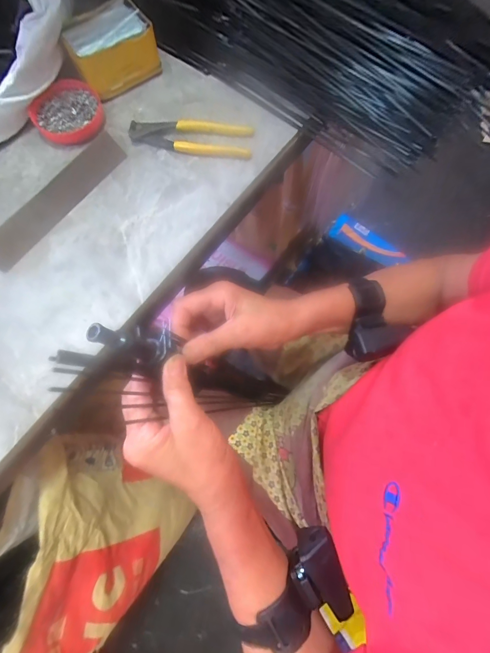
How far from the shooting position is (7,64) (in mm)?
410

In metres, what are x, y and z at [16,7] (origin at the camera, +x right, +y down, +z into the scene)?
(-0.294, -0.411, 0.409)

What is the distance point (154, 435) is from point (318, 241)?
114.6cm

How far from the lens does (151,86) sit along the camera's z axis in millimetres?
467

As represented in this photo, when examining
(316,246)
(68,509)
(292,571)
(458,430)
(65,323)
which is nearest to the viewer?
(458,430)

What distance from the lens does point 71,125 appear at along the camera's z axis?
44.2 centimetres

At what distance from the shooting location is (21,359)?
36.4cm

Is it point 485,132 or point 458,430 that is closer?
point 458,430

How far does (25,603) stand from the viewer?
414 mm

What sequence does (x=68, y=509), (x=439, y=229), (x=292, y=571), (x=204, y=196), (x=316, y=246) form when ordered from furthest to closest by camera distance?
(x=439, y=229) → (x=316, y=246) → (x=68, y=509) → (x=204, y=196) → (x=292, y=571)

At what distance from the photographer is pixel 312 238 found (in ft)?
4.036

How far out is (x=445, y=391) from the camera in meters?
0.231

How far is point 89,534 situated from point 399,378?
542 mm

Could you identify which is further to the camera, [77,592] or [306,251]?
[306,251]

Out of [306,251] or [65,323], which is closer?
[65,323]

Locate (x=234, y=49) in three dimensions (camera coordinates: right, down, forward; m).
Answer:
(-0.014, -0.393, 0.450)

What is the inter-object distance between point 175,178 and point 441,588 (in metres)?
0.471

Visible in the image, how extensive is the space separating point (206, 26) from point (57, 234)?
0.361m

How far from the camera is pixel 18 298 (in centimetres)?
38.2

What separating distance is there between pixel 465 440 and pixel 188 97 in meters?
0.542

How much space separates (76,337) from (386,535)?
35.1 cm

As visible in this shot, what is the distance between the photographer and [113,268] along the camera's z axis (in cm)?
39.5

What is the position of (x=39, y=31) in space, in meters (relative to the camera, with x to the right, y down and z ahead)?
(-0.257, -0.370, 0.398)
